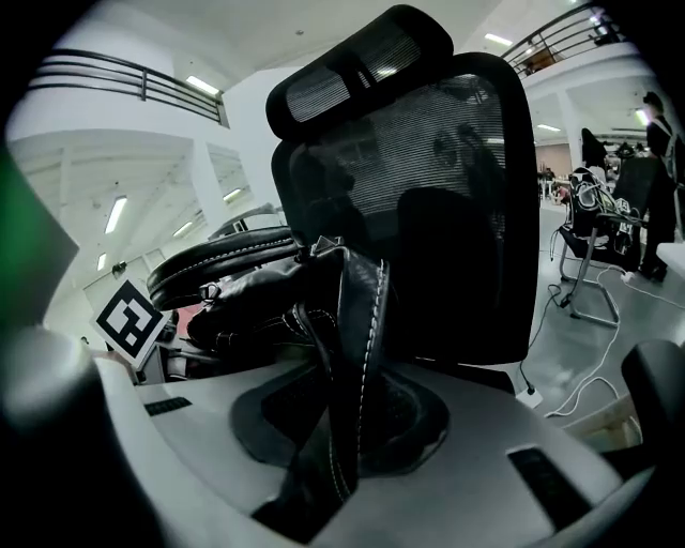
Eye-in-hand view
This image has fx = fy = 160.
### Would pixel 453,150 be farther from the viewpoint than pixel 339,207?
No.

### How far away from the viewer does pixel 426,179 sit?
The depth is 19.7 cm.

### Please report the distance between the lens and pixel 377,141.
Looks like 21.5 cm.

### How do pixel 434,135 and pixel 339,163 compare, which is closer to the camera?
It's pixel 434,135.

